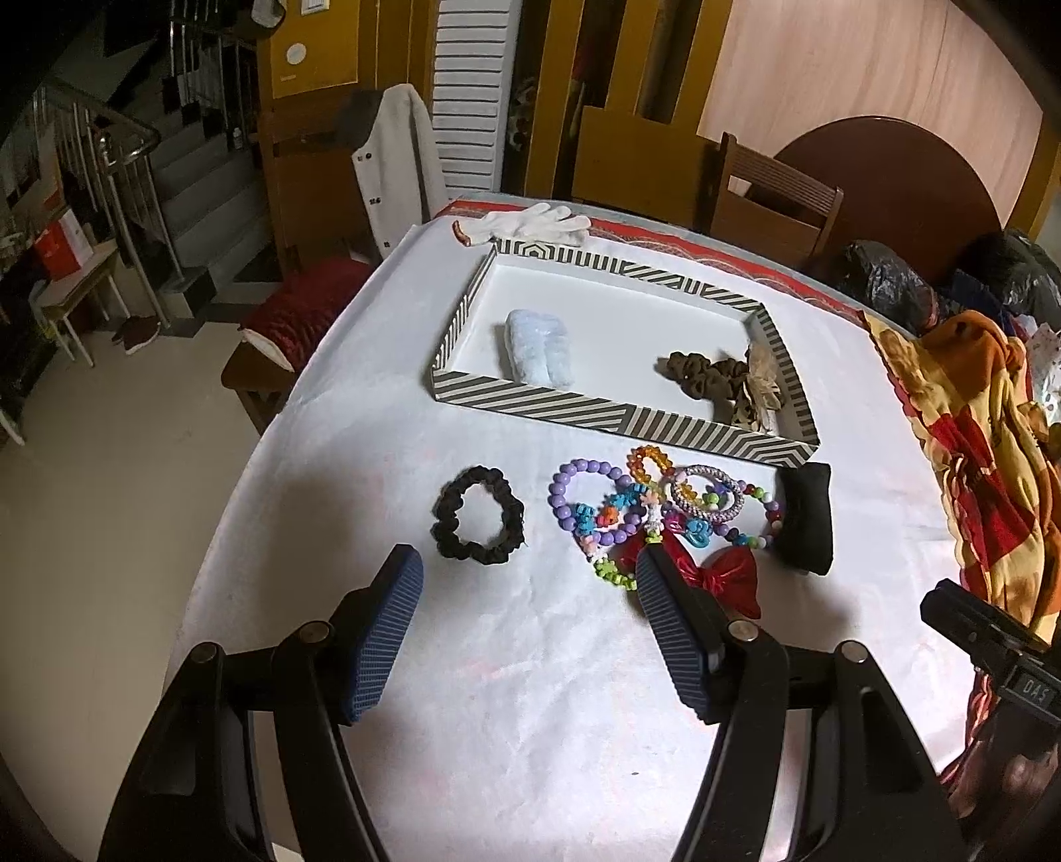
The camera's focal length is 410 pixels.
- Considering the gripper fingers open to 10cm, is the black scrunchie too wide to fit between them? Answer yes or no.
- no
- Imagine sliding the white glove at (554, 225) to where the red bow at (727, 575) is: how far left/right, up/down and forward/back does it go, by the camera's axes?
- right by 10.5cm, then down by 40.1cm, then back by 26.4cm
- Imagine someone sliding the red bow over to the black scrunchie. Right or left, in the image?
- left
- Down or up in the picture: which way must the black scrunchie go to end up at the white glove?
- up
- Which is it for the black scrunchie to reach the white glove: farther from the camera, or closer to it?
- farther
